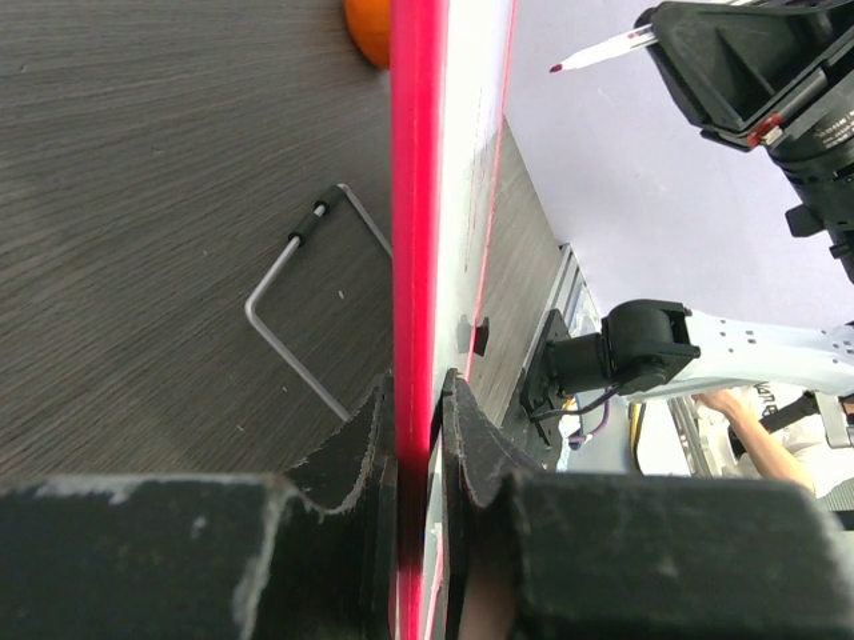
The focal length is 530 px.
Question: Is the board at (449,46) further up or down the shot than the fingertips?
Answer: Up.

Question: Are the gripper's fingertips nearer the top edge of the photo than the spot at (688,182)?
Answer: No.

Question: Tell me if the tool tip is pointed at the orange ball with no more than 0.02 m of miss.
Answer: No.

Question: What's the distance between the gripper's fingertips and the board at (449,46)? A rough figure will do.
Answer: About 0.10 m.

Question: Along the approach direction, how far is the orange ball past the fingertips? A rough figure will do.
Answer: About 0.35 m.

